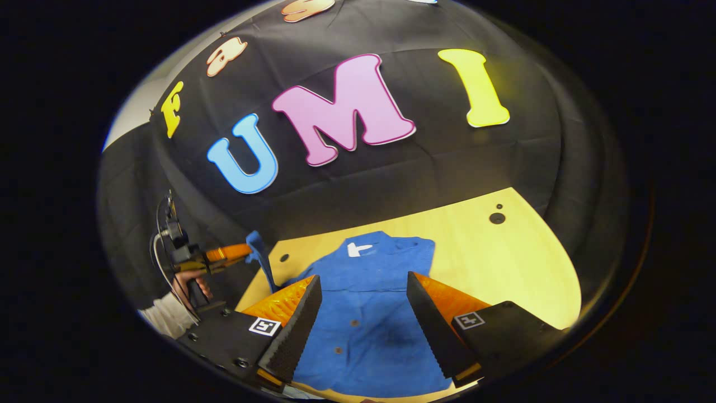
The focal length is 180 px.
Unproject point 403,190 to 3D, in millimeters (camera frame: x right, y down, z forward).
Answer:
(154, -62, 610)

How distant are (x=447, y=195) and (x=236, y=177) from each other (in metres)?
0.873

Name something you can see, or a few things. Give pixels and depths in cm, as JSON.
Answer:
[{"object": "blue shirt", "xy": [372, 313], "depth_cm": 35.9}, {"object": "table", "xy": [503, 263], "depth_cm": 31.9}]

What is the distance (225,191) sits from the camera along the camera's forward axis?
71.7cm

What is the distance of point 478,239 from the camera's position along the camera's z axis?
42.7 cm

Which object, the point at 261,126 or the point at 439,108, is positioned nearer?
the point at 439,108

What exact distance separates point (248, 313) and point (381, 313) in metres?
0.369

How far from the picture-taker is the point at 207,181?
687 mm

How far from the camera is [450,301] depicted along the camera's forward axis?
0.293 feet

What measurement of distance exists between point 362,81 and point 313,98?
152 mm

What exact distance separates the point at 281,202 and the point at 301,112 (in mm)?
426

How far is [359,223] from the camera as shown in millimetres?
740

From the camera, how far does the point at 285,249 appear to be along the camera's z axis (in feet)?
2.701

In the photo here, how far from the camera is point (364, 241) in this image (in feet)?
2.093

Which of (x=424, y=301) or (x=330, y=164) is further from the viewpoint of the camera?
(x=330, y=164)

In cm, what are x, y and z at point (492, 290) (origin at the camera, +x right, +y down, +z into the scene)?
(30.0, 21.5, 27.8)

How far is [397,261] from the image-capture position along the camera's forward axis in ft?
1.607
